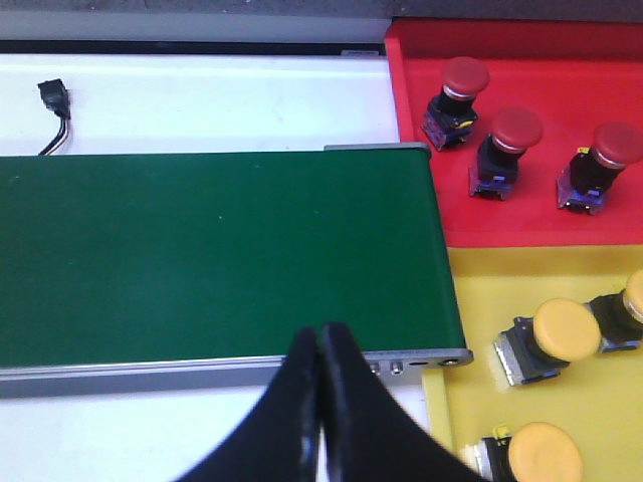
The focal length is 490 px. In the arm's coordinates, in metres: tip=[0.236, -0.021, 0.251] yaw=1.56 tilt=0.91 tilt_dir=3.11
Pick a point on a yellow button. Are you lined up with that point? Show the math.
Yellow button: at (544, 454)
Where the gripper would land if lowered vertically: (324, 476)
Gap right in the picture ≈ 0.114 m
Gap up in the picture ≈ 0.002 m
Picture right, in the arm's axes = (cos(yaw), sin(yaw)) = (cos(1.56), sin(1.56)) = (0.011, 1.000)
Picture up, in the arm's axes = (-sin(yaw), cos(yaw)) = (-1.000, 0.011)
Move = gap right · picture right + gap up · picture up = 0.114 · (0.011, 1.000) + 0.002 · (-1.000, 0.011) = (-0.001, 0.114) m
Goal = tip + move = (0.236, -0.021) + (-0.001, 0.114) = (0.235, 0.093) m
Distance to move = √((-0.001)² + 0.114²) = 0.114 m
Lined up (within 0.02 m)? 0.114 ≥ 0.02, so no
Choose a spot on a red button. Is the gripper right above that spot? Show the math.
Red button: at (465, 74)
Where the gripper would land if lowered vertically: (324, 476)
Gap right in the picture ≈ 0.116 m
Gap up in the picture ≈ 0.274 m
Picture right, in the arm's axes = (cos(yaw), sin(yaw)) = (cos(1.56), sin(1.56)) = (0.011, 1.000)
Picture up, in the arm's axes = (-sin(yaw), cos(yaw)) = (-1.000, 0.011)
Move = gap right · picture right + gap up · picture up = 0.116 · (0.011, 1.000) + 0.274 · (-1.000, 0.011) = (-0.273, 0.119) m
Goal = tip + move = (0.236, -0.021) + (-0.273, 0.119) = (-0.037, 0.098) m
Distance to move = √((-0.273)² + 0.119²) = 0.298 m
Lined up (within 0.02 m)? 0.298 ≥ 0.02, so no
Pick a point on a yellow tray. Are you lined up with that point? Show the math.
Yellow tray: at (595, 399)
Where the gripper would land if lowered vertically: (324, 476)
Gap right in the picture ≈ 0.189 m
Gap up in the picture ≈ 0.046 m
Picture right, in the arm's axes = (cos(yaw), sin(yaw)) = (cos(1.56), sin(1.56)) = (0.011, 1.000)
Picture up, in the arm's axes = (-sin(yaw), cos(yaw)) = (-1.000, 0.011)
Move = gap right · picture right + gap up · picture up = 0.189 · (0.011, 1.000) + 0.046 · (-1.000, 0.011) = (-0.044, 0.190) m
Goal = tip + move = (0.236, -0.021) + (-0.044, 0.190) = (0.192, 0.169) m
Distance to move = √((-0.044)² + 0.190²) = 0.195 m
Lined up (within 0.02 m)? 0.195 ≥ 0.02, so no
